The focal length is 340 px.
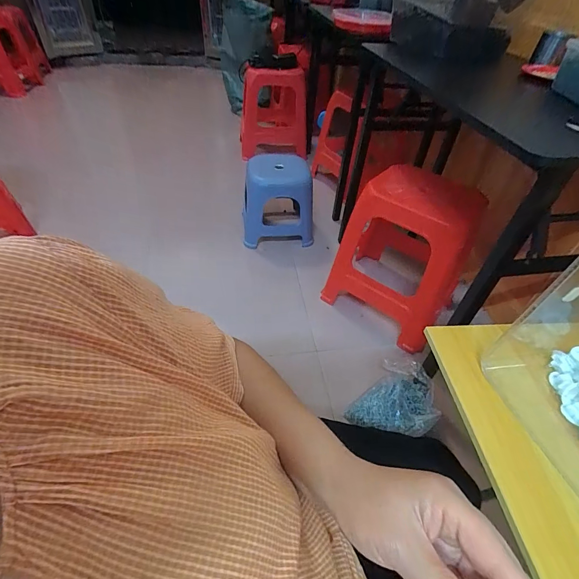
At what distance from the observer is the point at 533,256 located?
2.301 ft

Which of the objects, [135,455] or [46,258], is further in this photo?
[46,258]

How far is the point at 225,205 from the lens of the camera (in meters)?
1.59

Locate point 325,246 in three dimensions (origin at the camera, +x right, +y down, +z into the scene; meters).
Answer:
(0.164, -0.196, 1.532)

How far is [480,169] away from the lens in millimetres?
1285

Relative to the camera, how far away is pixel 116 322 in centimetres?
22.4

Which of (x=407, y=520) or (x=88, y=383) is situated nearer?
(x=88, y=383)

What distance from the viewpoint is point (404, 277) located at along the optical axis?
4.437ft

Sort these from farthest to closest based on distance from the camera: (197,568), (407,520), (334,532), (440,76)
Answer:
(440,76) → (334,532) → (407,520) → (197,568)

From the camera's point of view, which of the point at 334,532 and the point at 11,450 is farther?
the point at 334,532

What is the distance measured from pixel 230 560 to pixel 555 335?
1.677 feet

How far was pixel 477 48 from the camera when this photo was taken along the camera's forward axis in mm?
1035

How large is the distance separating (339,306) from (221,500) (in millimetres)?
1160

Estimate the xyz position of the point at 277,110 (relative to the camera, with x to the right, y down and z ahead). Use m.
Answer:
(-0.082, -1.219, 2.304)

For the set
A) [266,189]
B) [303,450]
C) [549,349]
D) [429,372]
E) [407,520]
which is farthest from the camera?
[266,189]

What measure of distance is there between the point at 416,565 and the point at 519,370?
0.35 m

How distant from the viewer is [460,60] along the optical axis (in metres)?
1.07

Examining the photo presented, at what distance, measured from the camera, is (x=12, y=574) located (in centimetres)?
14.2

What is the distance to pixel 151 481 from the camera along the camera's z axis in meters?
0.19

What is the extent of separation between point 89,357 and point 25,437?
48 millimetres

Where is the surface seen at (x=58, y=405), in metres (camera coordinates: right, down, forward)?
(-0.115, 0.058, 0.170)

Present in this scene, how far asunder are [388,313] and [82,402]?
1062 millimetres

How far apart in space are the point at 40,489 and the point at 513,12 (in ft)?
4.54
